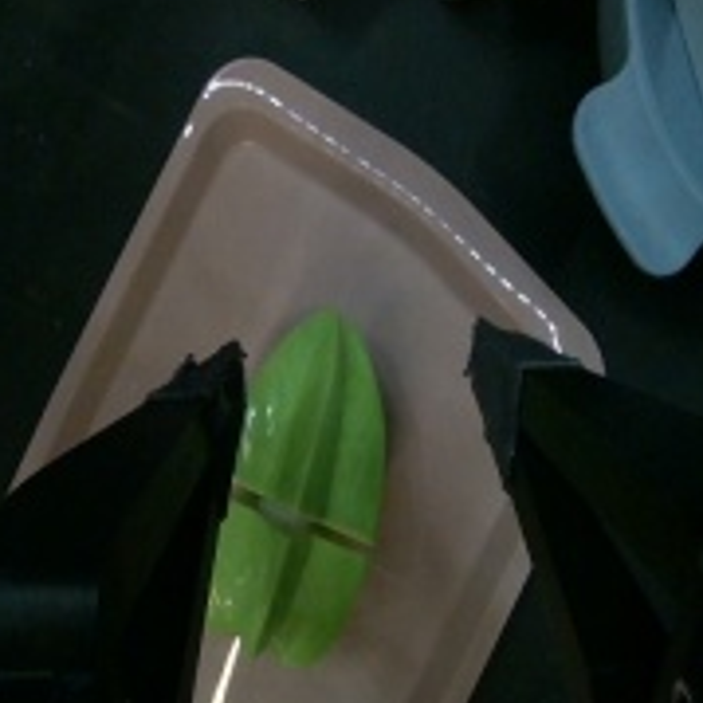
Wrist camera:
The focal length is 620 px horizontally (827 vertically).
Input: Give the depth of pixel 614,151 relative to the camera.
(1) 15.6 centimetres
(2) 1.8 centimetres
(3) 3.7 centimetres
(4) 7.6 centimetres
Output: 1
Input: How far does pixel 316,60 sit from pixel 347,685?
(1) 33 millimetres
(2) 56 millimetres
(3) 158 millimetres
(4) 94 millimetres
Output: 3
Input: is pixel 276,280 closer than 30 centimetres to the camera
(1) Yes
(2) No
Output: 1
